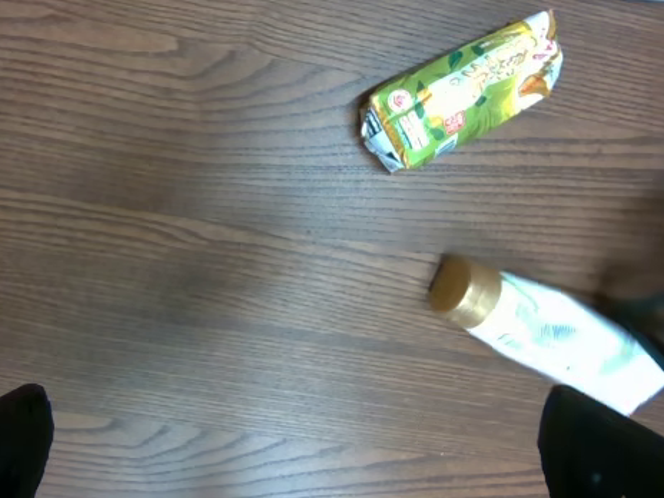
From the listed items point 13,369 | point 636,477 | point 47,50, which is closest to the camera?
point 636,477

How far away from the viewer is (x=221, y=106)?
0.322 meters

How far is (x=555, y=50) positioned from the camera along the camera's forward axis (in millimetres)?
323

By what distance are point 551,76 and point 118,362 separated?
37.1cm

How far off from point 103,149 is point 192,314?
13.4cm

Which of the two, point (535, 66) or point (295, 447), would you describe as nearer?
point (535, 66)

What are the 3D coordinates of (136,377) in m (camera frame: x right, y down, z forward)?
(-0.149, 0.098, 0.342)

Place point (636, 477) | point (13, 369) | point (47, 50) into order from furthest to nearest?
point (13, 369)
point (47, 50)
point (636, 477)

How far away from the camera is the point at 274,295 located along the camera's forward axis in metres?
0.350

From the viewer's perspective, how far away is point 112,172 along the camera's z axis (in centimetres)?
31.6

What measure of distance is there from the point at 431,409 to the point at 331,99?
0.845 ft

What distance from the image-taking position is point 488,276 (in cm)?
35.2

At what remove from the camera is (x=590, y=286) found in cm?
39.4

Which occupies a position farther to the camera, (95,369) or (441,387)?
(441,387)

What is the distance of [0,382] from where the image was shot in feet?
1.067

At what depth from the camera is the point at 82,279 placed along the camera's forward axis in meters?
0.324

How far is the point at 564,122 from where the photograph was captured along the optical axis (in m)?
0.368

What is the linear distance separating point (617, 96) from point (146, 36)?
35.1 centimetres

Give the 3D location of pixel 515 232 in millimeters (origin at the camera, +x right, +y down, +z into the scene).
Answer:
(142, -13, 375)

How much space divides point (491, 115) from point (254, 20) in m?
0.175

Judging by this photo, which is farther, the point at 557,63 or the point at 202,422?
the point at 202,422

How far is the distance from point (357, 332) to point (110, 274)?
0.626ft

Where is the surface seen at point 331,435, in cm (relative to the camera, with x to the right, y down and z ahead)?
(-0.1, 15.1, 37.6)
